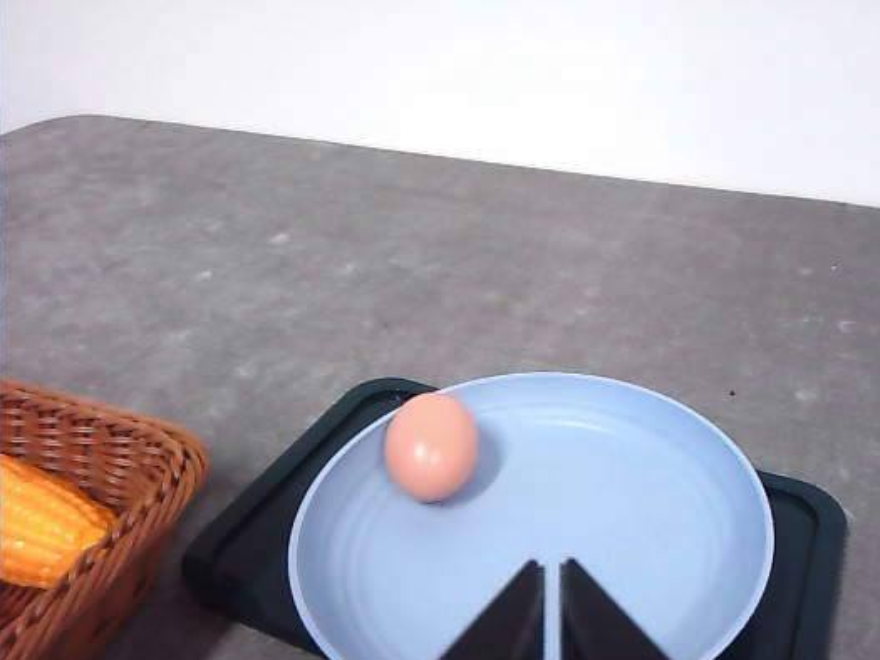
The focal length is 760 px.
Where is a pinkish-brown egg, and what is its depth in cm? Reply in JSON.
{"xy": [433, 448], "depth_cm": 33.7}
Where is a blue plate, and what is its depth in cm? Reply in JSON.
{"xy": [636, 501], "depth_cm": 35.0}
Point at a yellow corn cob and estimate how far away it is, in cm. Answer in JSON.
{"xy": [37, 518], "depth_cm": 29.3}
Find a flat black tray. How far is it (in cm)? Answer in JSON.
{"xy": [802, 585], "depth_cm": 31.9}
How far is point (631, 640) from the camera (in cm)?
9.4
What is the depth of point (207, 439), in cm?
40.6
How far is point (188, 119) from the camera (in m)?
0.810
